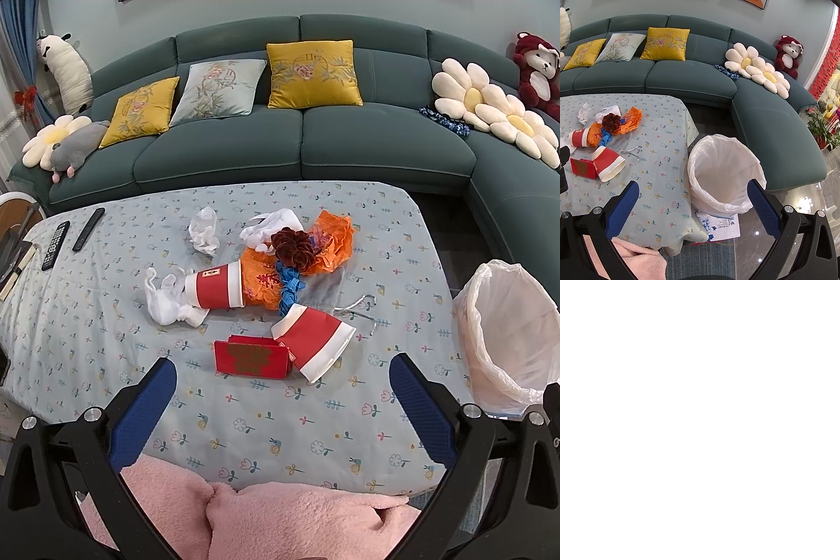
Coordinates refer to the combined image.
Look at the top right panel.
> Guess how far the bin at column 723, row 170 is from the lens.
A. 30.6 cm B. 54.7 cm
B.
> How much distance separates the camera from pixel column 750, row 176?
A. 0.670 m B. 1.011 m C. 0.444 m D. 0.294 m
C.
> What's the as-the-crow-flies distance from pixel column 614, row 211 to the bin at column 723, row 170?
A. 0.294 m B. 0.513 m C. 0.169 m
B.
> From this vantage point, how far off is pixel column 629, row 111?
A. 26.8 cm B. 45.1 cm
B.
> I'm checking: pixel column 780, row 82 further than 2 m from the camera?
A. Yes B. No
B.
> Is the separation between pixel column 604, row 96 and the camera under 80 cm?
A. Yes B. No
A.
